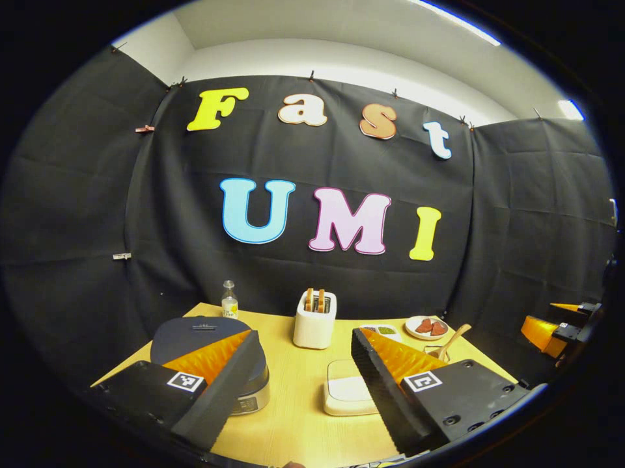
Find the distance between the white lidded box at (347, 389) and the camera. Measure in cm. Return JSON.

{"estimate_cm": 36.7}

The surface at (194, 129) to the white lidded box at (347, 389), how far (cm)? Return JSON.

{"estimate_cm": 132.7}

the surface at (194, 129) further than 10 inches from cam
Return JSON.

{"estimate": true}

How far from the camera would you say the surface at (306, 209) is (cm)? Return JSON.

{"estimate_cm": 88.3}

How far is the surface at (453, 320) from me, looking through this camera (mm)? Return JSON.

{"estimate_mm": 760}

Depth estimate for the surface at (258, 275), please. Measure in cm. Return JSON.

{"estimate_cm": 86.8}

